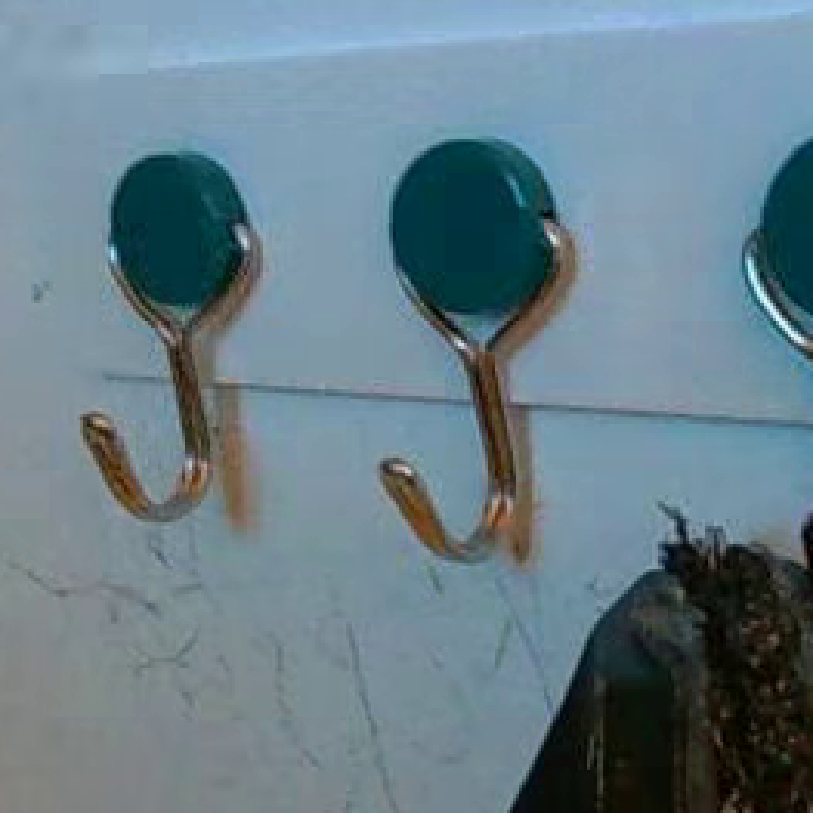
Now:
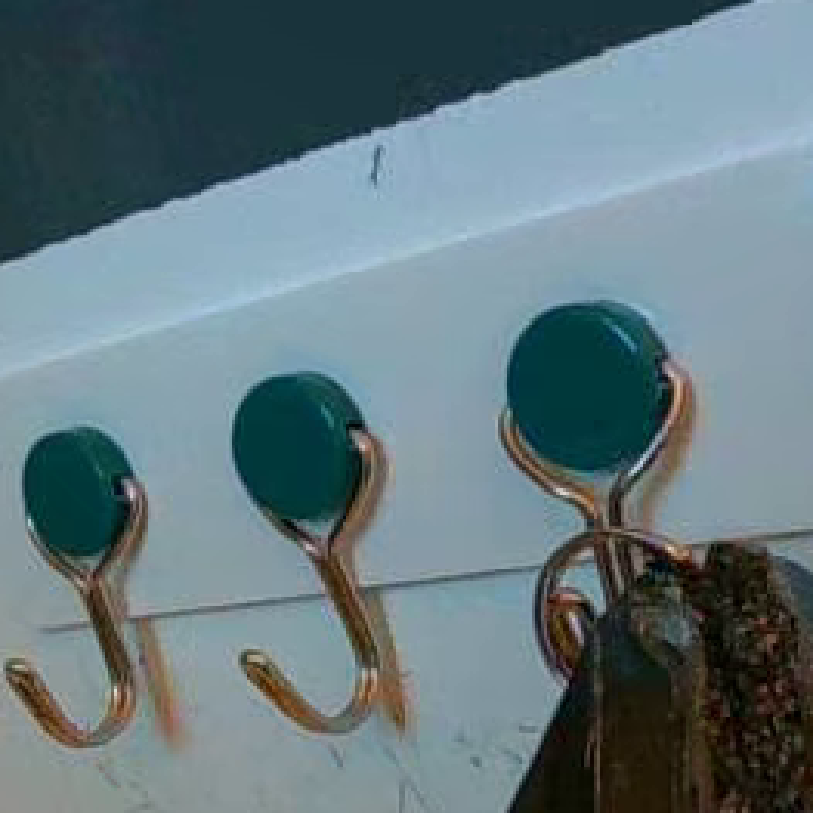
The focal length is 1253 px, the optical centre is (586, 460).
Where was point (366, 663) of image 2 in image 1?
[501, 488]
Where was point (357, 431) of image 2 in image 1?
[550, 223]
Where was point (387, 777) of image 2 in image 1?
[492, 610]
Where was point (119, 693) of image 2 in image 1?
[192, 466]
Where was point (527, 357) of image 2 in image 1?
[797, 178]
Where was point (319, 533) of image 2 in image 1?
[478, 332]
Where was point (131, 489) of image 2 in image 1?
[245, 238]
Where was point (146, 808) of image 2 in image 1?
[195, 590]
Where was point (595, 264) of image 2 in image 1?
out of view
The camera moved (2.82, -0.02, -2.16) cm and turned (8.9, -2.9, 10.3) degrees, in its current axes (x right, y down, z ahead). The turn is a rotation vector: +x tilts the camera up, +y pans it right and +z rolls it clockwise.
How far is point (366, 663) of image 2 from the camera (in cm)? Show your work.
In image 1: (501, 488)
Lens distortion: small
With the camera's turn undone = (501, 488) rotated by (-8.9, 2.9, -10.3) degrees = (588, 693)
Shift in x = 588 - 366 = 222 px
Pixels from centre = 588 - 586 = 2 px
Depth = (focal length × move right - pixels from centre × move ahead) / shift = (1253 × 2.82 - 2 × (-2.16)) / 222 = (3533.46 - (-4.32)) / 222 = 3537.78 / 222 = 15.9 cm
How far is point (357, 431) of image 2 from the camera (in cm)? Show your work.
In image 1: (550, 223)
Lens distortion: small
With the camera's turn undone = (550, 223) rotated by (-8.9, 2.9, -10.3) degrees = (590, 424)
Shift in x = 590 - 357 = 233 px
Pixels from centre = 590 - 586 = 4 px
Depth = (focal length × move right - pixels from centre × move ahead) / shift = (1253 × 2.82 - 4 × (-2.16)) / 233 = (3533.46 - (-8.64)) / 233 = 3542.1 / 233 = 15.2 cm
